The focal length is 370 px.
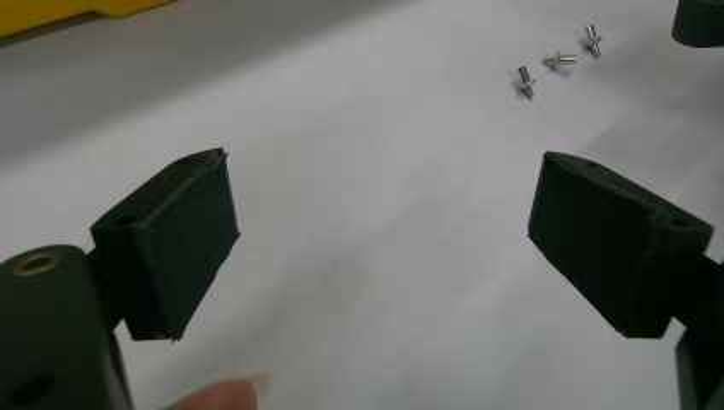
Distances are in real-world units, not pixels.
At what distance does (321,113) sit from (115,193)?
9.6 cm

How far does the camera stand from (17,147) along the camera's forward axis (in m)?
0.159

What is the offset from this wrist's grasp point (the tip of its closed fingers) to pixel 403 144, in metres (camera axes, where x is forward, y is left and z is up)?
(0.069, -0.015, 0.024)

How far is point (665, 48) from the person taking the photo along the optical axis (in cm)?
22.7

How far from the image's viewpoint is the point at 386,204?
0.161 m

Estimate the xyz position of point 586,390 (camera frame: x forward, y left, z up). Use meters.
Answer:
(0.132, -0.081, -0.066)

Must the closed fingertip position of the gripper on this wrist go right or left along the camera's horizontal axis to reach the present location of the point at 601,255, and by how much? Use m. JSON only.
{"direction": "right", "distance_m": 0.045}

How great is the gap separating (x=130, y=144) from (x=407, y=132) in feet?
0.415

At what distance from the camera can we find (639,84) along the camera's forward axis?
210 millimetres

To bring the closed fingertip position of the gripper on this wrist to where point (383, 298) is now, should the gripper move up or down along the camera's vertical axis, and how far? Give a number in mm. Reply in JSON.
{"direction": "down", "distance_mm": 40}

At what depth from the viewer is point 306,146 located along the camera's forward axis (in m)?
0.172

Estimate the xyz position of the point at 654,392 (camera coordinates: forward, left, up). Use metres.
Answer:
(0.134, -0.106, -0.068)

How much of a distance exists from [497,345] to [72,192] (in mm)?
180

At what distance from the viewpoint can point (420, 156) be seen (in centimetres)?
17.4

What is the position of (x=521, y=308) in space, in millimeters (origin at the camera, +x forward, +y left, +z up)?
(144, -62, -40)

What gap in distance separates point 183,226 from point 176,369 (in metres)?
0.075

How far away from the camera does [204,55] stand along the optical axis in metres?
0.194

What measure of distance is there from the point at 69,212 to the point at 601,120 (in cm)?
25.3

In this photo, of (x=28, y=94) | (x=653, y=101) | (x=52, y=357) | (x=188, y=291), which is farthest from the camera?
(x=653, y=101)

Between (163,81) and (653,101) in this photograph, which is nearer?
(163,81)

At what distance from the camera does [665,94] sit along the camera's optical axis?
0.208 meters

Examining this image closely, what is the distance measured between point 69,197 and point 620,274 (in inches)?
7.40

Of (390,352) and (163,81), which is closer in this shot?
(390,352)

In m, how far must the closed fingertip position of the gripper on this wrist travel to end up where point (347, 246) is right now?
0.049

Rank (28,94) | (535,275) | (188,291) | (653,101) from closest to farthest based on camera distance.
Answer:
(188,291) < (535,275) < (28,94) < (653,101)

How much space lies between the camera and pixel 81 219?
0.480 ft

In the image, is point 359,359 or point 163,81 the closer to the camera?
point 359,359
